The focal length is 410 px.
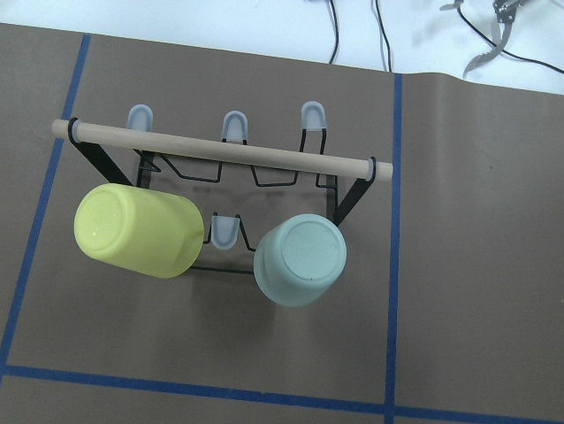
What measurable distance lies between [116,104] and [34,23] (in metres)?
0.281

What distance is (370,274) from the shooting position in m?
0.466

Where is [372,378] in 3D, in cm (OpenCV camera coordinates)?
(9.7, 17.8, 43.7)

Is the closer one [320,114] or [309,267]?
[309,267]

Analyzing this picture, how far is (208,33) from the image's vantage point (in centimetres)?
65.4

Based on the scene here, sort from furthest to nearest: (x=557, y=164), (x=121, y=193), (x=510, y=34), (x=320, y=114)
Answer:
(x=510, y=34) > (x=557, y=164) > (x=320, y=114) > (x=121, y=193)

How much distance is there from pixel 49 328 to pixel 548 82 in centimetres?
80.0

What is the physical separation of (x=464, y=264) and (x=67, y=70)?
1.748 ft

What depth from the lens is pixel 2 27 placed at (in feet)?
1.695

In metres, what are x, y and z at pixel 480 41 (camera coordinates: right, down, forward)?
(0.333, -0.286, 0.688)

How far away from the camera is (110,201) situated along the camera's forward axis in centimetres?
30.1

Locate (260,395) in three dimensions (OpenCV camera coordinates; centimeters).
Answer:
(-2.3, 19.1, 42.6)

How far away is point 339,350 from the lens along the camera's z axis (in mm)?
443

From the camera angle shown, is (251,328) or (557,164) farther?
(557,164)

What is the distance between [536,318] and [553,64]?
460 mm

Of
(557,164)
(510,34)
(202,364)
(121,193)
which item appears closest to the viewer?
(121,193)

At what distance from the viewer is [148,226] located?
307 millimetres

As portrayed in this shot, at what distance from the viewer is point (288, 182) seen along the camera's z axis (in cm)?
47.6

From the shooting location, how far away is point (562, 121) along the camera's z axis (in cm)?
53.2

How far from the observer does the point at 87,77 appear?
1.662ft

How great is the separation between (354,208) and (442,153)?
0.135 m

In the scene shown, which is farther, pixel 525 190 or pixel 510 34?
pixel 510 34

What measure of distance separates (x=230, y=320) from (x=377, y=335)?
0.532 feet
